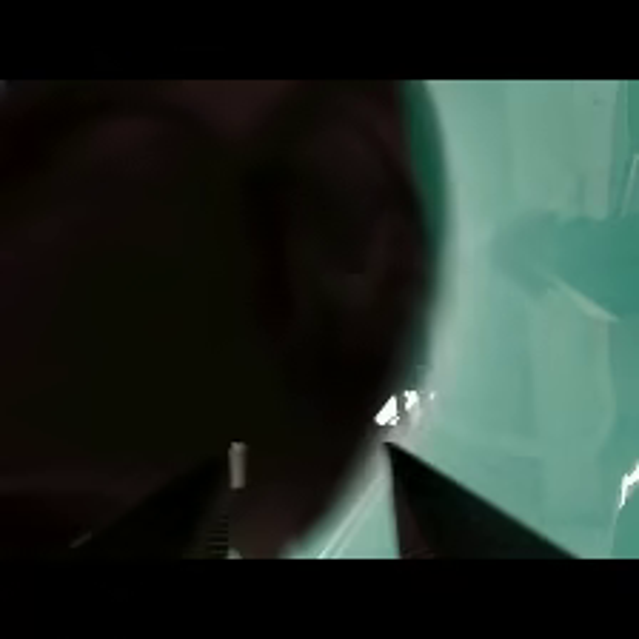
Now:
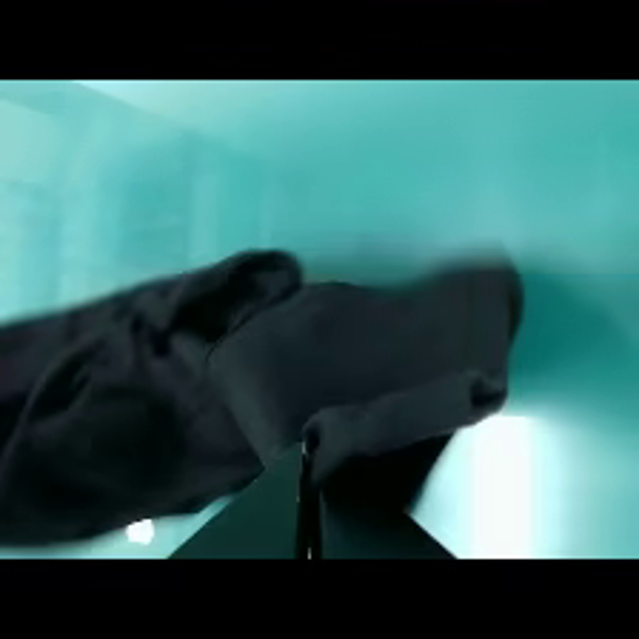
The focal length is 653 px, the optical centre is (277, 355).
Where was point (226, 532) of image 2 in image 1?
on the gripper
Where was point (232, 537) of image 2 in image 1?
on the gripper
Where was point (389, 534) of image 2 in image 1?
on the gripper
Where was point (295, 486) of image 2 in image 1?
on the gripper
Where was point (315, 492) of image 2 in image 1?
on the gripper
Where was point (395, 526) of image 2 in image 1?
on the gripper
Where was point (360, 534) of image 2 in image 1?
on the gripper
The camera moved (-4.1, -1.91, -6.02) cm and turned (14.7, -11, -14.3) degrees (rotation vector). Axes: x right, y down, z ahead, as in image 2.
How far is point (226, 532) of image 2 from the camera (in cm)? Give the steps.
In image 1: it moves with the camera, so can't triangulate
Depth ≈ 11.4 cm
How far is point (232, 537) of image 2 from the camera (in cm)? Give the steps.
In image 1: it moves with the camera, so can't triangulate
Depth ≈ 11.2 cm
